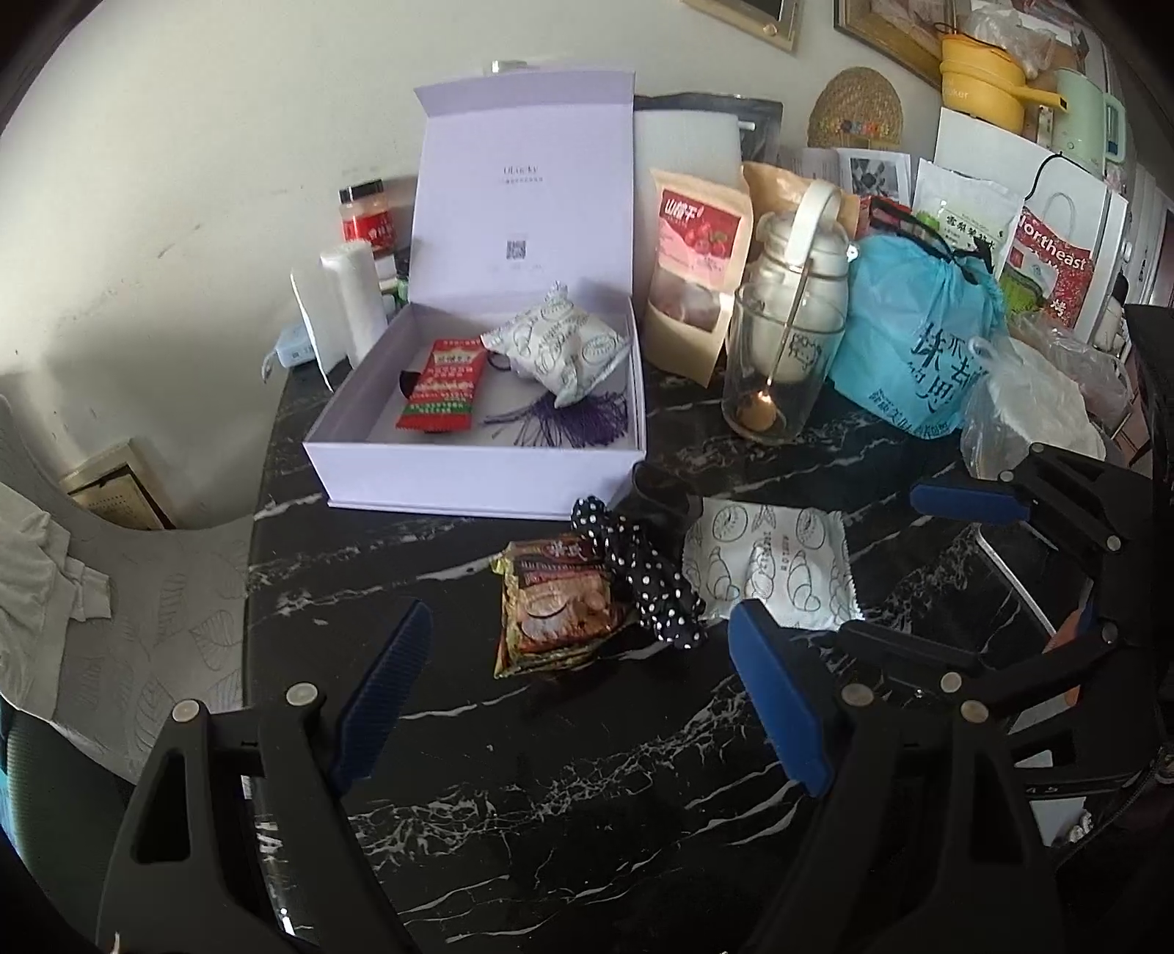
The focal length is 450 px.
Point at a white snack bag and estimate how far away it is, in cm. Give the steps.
Pixel: (562, 346)
Endpoints: (519, 314), (603, 381)
Apparent size = √((603 - 519)² + (381 - 314)²) = 107 px
Physical size ≈ 8.8 cm
Depth = focal length × physical size / apparent size = 450 × 8.8 / 107 = 37.0 cm
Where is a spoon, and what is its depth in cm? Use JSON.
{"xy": [792, 311], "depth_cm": 32.3}
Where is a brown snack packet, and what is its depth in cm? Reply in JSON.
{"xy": [555, 613], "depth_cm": 19.9}
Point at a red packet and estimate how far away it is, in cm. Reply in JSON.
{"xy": [442, 386], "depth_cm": 35.7}
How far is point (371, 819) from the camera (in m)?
0.158
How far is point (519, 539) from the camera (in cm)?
28.7
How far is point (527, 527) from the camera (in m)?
0.294
